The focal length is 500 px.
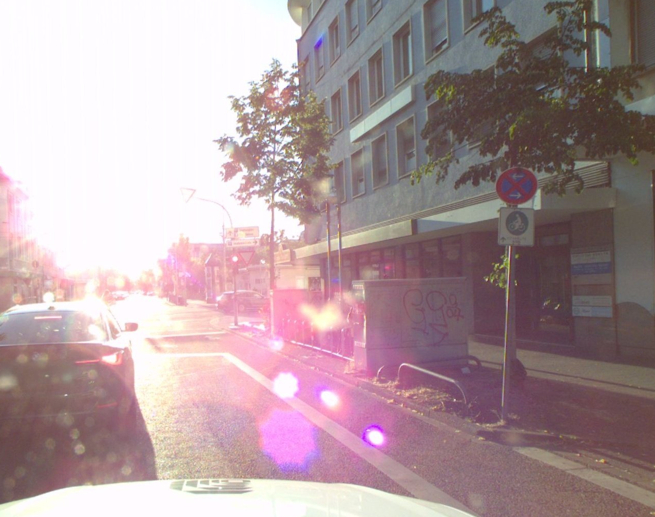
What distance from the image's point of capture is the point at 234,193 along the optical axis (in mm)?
16733

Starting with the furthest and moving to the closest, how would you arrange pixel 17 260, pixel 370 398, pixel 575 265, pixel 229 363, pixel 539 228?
pixel 17 260
pixel 539 228
pixel 575 265
pixel 229 363
pixel 370 398

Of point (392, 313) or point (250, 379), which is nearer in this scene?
point (250, 379)

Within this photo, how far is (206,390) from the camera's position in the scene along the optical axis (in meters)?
7.57

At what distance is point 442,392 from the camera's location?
7.16 m

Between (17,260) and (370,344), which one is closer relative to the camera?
(370,344)

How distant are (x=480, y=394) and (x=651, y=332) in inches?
194

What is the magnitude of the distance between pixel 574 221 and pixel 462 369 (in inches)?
167

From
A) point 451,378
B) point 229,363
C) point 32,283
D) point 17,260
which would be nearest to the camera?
point 451,378

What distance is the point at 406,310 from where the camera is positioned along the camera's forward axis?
955cm

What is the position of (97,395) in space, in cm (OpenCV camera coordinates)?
(-214, 125, 420)

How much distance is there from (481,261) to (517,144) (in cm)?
818

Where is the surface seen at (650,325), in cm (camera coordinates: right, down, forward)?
(541, 122, 1042)

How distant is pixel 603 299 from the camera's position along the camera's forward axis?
36.6 ft

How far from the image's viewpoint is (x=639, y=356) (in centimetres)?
1062

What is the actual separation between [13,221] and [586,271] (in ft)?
138

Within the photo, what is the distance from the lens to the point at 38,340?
4155 millimetres

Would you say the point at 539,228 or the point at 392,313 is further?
the point at 539,228

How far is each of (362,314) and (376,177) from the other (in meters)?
11.2

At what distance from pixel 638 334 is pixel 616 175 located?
291cm

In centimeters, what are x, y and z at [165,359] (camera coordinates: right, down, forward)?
(-380, 230, 1092)

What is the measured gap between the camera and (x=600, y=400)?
7.09 metres

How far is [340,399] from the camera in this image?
23.7 feet
